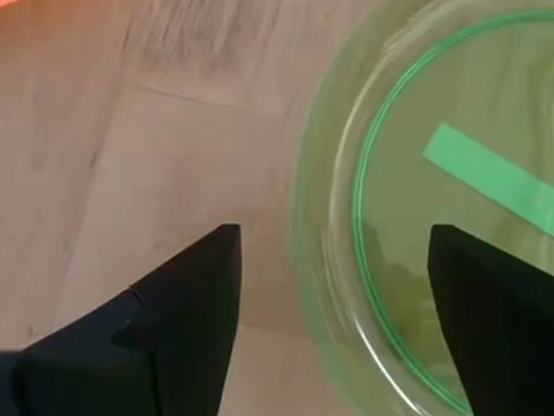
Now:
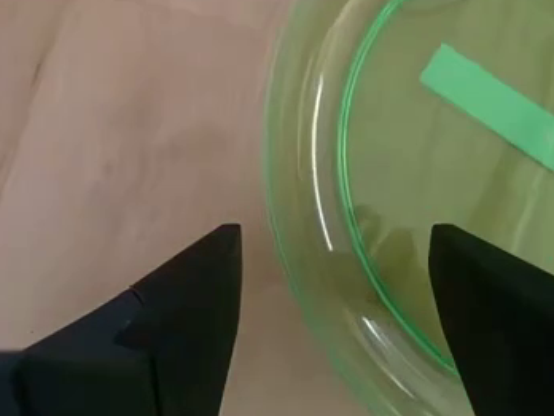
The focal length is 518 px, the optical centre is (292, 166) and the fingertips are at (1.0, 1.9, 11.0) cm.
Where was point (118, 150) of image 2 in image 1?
[166, 225]
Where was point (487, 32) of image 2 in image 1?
[482, 110]
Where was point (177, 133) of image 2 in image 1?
[215, 208]
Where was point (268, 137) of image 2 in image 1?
[295, 200]
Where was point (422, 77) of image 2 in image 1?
[425, 153]
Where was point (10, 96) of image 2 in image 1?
[72, 181]
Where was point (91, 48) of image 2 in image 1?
[138, 138]
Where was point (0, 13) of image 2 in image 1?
[60, 112]
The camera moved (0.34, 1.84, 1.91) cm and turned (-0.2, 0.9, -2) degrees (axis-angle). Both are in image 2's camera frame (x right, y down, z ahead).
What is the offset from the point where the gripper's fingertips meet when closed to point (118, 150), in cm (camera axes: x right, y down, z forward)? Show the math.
Same point in image 1: (166, 225)
Lens distortion: small
Without the rotation = (166, 225) rotated by (0.2, -0.9, 2) degrees = (155, 219)
Shift in y = 219 − 150 = 69 px
Pixels from centre = 219 − 166 = 53 px
Depth = (focal length × move down − pixels from centre × move ahead) ÷ shift = (518 × 1.84 − 53 × 1.91) ÷ 69 = (953.12 − 101.23) ÷ 69 = 851.89 ÷ 69 = 12.3 cm
Right of the camera = (x − centre x) × depth ÷ focal length = (118 − 292) × 12.3 ÷ 518 = -4.1 cm
Down from the camera = (y − centre y) × depth ÷ focal length = (150 − 166) × 12.3 ÷ 518 = -0.4 cm
From the fingertips = (right, down, depth) − fingertips = (-4.1, -0.4, 12.3) − (1.0, 1.9, 11.0) = (-5.1, -2.3, 1.3) cm
If I closed now, would that point be between the fingertips? no
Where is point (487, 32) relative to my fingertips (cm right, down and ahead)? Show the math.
Same point in image 1: (482, 110)
Lens distortion: small
Without the rotation = (482, 110) rotated by (0.2, -0.9, 2) degrees = (475, 115)
Shift in y = 115 − 32 = 83 px
Pixels from centre = 115 − 166 = -51 px
Depth = (focal length × move down − pixels from centre × move ahead) ÷ shift = (518 × 1.84 − (-51) × 1.91) ÷ 83 = (953.12 − (-97.41)) ÷ 83 = 1050.53 ÷ 83 = 12.7 cm
Right of the camera = (x − centre x) × depth ÷ focal length = (487 − 292) × 12.7 ÷ 518 = 4.8 cm
Down from the camera = (y − centre y) × depth ÷ focal length = (32 − 166) × 12.7 ÷ 518 = -3.3 cm
From the fingertips = (right, down, depth) − fingertips = (4.8, -3.3, 12.7) − (1.0, 1.9, 11.0) = (3.8, -5.2, 1.7) cm
If I closed now, would that point be between the fingertips? no
